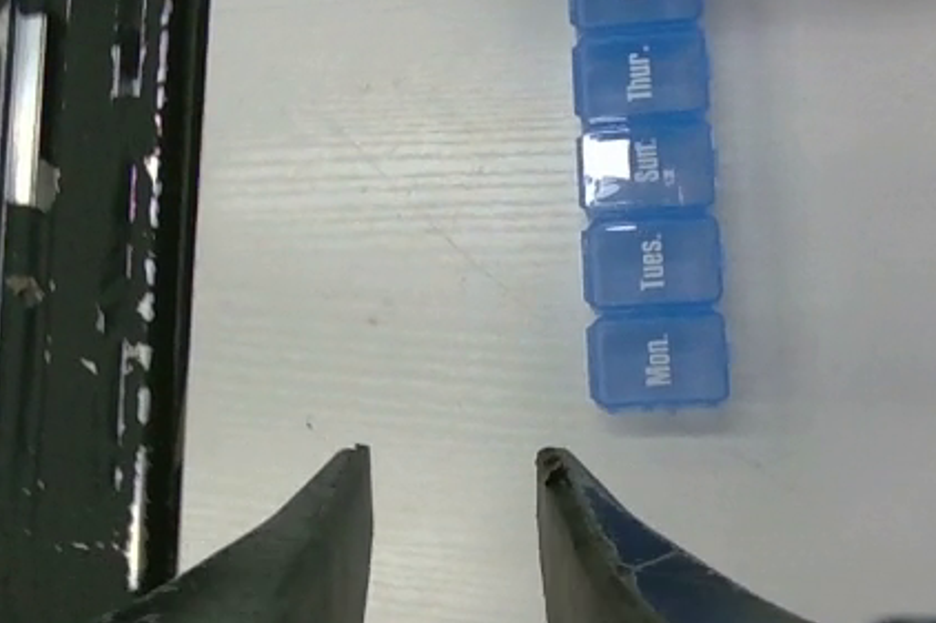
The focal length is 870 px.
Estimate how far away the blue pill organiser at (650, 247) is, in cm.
25.5
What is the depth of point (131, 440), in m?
0.295
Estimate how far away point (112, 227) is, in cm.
30.1
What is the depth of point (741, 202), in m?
0.270
